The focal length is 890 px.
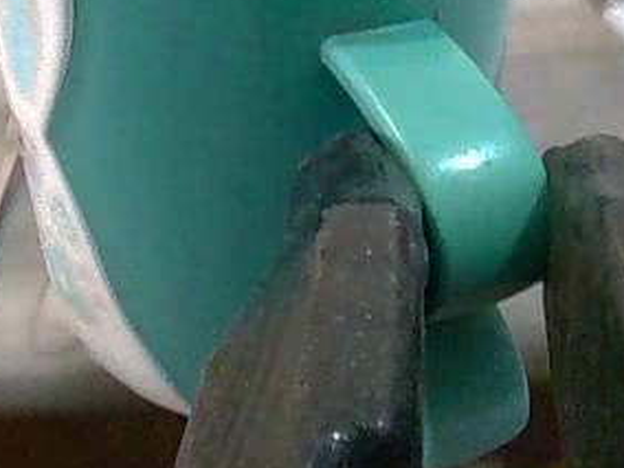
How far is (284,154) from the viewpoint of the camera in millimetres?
109

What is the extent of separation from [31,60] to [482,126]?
0.191 feet

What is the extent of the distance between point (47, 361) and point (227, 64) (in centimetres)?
20.3

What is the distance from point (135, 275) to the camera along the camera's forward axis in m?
0.131

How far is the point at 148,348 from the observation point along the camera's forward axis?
140mm

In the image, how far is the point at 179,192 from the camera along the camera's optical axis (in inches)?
4.59

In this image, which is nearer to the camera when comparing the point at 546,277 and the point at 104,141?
the point at 546,277

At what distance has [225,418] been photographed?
0.207ft

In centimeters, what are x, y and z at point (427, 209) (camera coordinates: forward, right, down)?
(8.5, 1.1, -0.2)

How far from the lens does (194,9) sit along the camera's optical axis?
0.317 ft

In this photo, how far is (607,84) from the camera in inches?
16.75

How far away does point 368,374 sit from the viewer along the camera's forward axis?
0.061 meters

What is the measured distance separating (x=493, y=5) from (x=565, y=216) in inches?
1.55

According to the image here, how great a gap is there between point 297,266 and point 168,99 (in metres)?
0.039

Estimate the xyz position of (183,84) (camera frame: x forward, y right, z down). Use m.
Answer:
(0.104, -0.015, -0.017)

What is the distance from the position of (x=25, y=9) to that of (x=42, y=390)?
0.193 meters

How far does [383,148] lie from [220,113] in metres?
0.023

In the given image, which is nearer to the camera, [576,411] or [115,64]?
[576,411]

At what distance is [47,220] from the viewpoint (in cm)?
13.7

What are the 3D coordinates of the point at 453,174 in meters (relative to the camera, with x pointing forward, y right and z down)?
(0.086, 0.014, -0.006)
